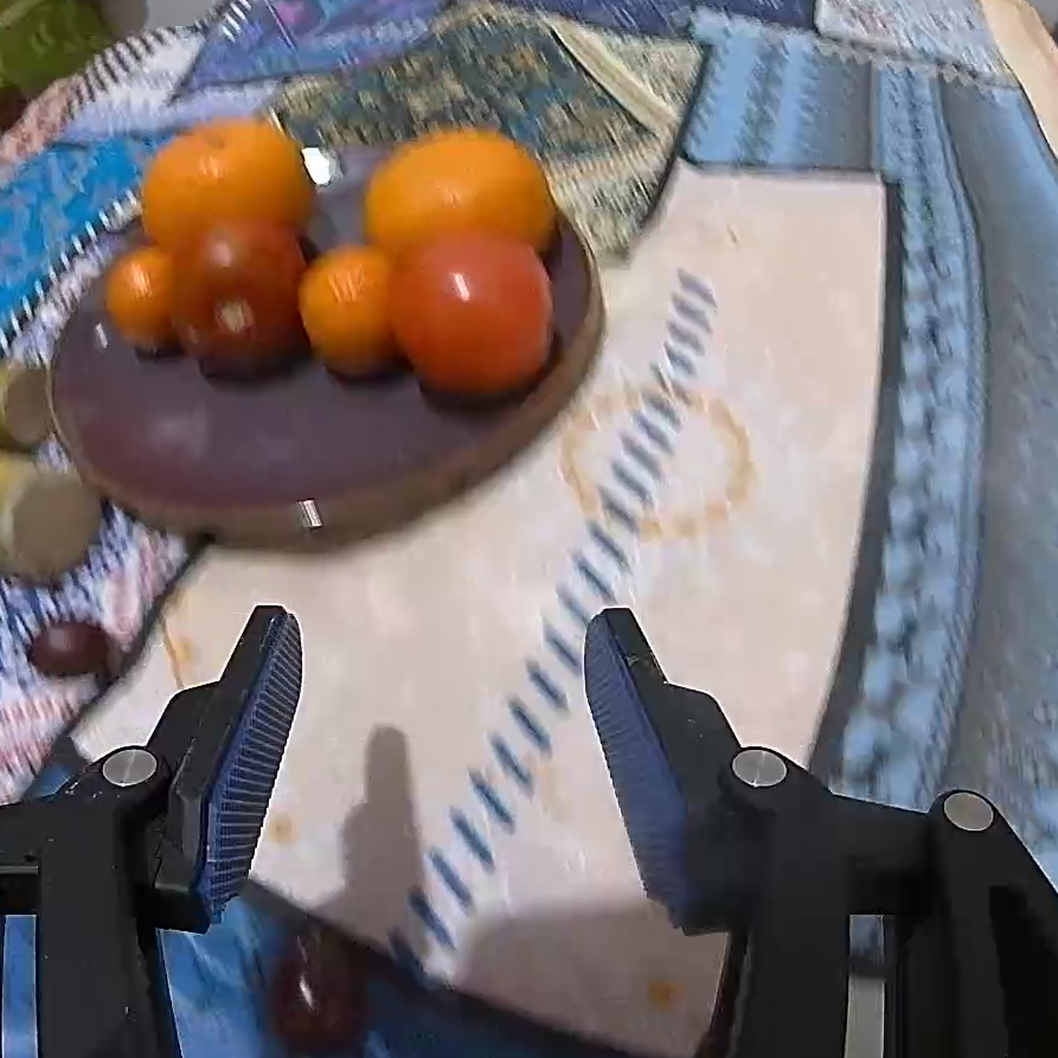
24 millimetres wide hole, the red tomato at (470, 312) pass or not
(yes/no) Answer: no
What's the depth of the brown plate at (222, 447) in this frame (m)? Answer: around 0.224 metres
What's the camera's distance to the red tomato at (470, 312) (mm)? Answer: around 190 millimetres
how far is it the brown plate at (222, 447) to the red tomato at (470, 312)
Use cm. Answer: around 9.1 centimetres
